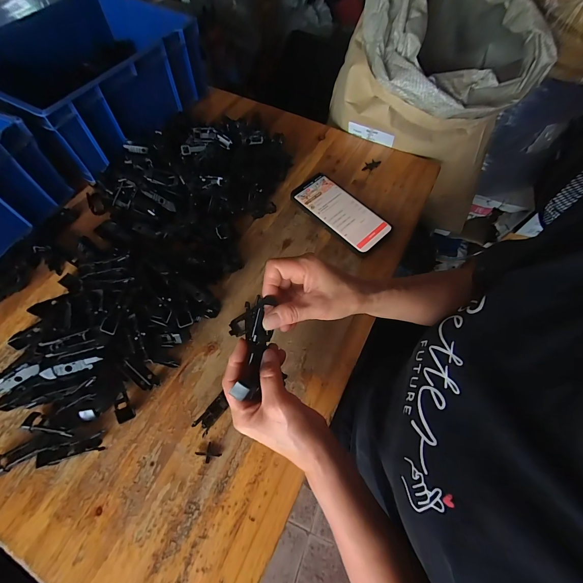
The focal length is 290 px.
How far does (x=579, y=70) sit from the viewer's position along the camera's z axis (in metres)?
0.57

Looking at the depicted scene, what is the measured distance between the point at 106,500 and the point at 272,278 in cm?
29.0

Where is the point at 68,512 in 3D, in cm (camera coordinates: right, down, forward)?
(-22.9, 22.7, 30.0)

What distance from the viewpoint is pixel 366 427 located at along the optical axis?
1.217ft

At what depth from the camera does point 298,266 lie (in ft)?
0.92

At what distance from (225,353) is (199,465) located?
0.412 feet

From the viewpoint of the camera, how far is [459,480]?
189mm

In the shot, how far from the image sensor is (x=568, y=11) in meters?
0.52

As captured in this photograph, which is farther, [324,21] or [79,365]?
[324,21]

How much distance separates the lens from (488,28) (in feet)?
1.91

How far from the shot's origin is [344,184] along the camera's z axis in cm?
51.4

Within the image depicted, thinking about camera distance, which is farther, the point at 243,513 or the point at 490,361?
the point at 243,513

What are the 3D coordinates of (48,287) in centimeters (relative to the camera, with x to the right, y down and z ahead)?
(-34.7, -0.6, 41.5)

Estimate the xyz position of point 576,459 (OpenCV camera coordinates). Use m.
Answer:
(0.145, 0.085, 0.148)

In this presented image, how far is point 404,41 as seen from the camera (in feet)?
1.50

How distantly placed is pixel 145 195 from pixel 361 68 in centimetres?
43.0

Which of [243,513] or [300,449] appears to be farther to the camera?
[243,513]

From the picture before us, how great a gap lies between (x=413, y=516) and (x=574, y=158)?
95.4 centimetres

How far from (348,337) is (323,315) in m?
0.11

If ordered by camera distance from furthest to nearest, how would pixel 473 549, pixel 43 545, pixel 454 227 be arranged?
pixel 454 227, pixel 43 545, pixel 473 549

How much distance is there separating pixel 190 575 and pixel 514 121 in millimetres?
990

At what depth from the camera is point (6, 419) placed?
1.111ft

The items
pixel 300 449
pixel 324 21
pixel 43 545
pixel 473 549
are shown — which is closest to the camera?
pixel 473 549
